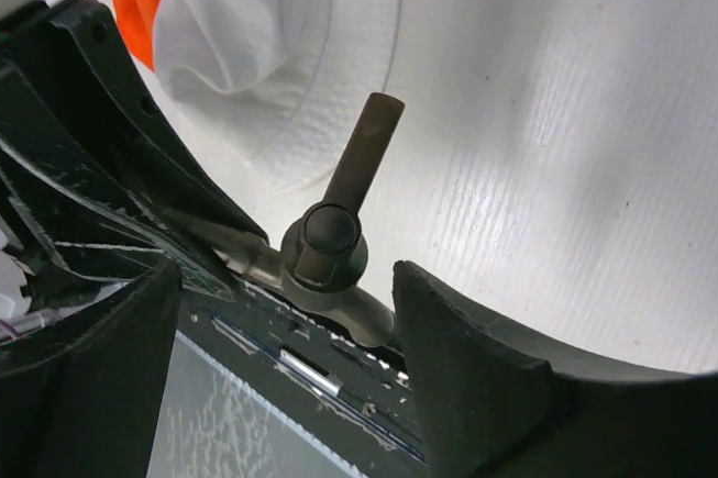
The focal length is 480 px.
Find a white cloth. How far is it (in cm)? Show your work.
Pixel: (277, 19)
Endpoints: (155, 70), (388, 70)
Size in the image = 388 - 155 = 233 px
Real size: about 15.6 cm
Distance from the camera = focal length * real size / size in the image = 480 * 15.6 / 233 = 32.1 cm
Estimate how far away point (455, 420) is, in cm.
8.4
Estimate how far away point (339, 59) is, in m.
0.331
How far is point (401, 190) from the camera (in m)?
0.325
